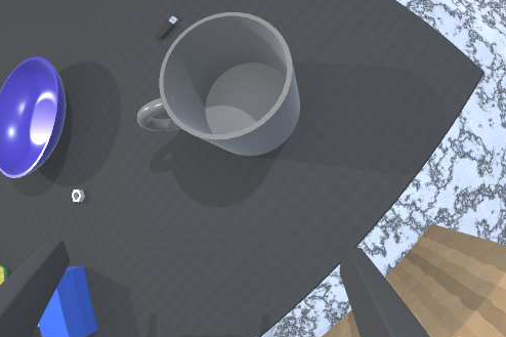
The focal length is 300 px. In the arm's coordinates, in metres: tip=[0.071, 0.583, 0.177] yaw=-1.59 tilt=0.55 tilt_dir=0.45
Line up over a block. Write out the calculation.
Block: pixel (70, 309)
Going straight down, the gripper lands at: (272, 216)
Gap right in the picture ~ -0.198 m
Gap up in the picture ~ -0.106 m
Picture right, in the arm's axes = (cos(yaw), sin(yaw)) = (cos(-1.59), sin(-1.59)) = (-0.019, -1.000)
Picture up, in the arm's axes = (-sin(yaw), cos(yaw)) = (1.000, -0.019)
Move = gap right * picture right + gap up * picture up = -0.198 * (-0.019, -1.000) + (-0.106) * (1.000, -0.019) = (-0.102, 0.200) m
Goal = tip + move = (0.071, 0.583) + (-0.102, 0.200) = (-0.031, 0.783) m
Distance to move = sqrt((-0.102)**2 + 0.200**2) = 0.225 m
Already lined up (within 0.02 m)? 0.225 >= 0.02, so no
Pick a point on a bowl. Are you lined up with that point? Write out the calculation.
Bowl: pixel (28, 118)
Going straight down, the gripper lands at: (272, 216)
Gap right in the picture ~ -0.314 m
Gap up in the picture ~ 0.112 m
Picture right, in the arm's axes = (cos(yaw), sin(yaw)) = (cos(-1.59), sin(-1.59)) = (-0.019, -1.000)
Picture up, in the arm's axes = (-sin(yaw), cos(yaw)) = (1.000, -0.019)
Move = gap right * picture right + gap up * picture up = -0.314 * (-0.019, -1.000) + 0.112 * (1.000, -0.019) = (0.118, 0.312) m
Goal = tip + move = (0.071, 0.583) + (0.118, 0.312) = (0.189, 0.895) m
Distance to move = sqrt(0.118**2 + 0.312**2) = 0.334 m
Lined up (within 0.02 m)? 0.334 >= 0.02, so no
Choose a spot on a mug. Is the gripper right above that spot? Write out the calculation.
Mug: pixel (227, 85)
Going straight down, the gripper lands at: (272, 216)
Gap right in the picture ~ -0.038 m
Gap up in the picture ~ 0.113 m
Picture right, in the arm's axes = (cos(yaw), sin(yaw)) = (cos(-1.59), sin(-1.59)) = (-0.019, -1.000)
Picture up, in the arm's axes = (-sin(yaw), cos(yaw)) = (1.000, -0.019)
Move = gap right * picture right + gap up * picture up = -0.038 * (-0.019, -1.000) + 0.113 * (1.000, -0.019) = (0.114, 0.036) m
Goal = tip + move = (0.071, 0.583) + (0.114, 0.036) = (0.185, 0.619) m
Distance to move = sqrt(0.114**2 + 0.036**2) = 0.120 m
Lined up (within 0.02 m)? 0.120 >= 0.02, so no
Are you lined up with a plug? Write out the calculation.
Plug: pixel (166, 28)
Going straight down, the gripper lands at: (272, 216)
Gap right in the picture ~ -0.104 m
Gap up in the picture ~ 0.184 m
Picture right, in the arm's axes = (cos(yaw), sin(yaw)) = (cos(-1.59), sin(-1.59)) = (-0.019, -1.000)
Picture up, in the arm's axes = (-sin(yaw), cos(yaw)) = (1.000, -0.019)
Move = gap right * picture right + gap up * picture up = -0.104 * (-0.019, -1.000) + 0.184 * (1.000, -0.019) = (0.186, 0.101) m
Goal = tip + move = (0.071, 0.583) + (0.186, 0.101) = (0.257, 0.684) m
Distance to move = sqrt(0.186**2 + 0.101**2) = 0.212 m
Lined up (within 0.02 m)? 0.212 >= 0.02, so no
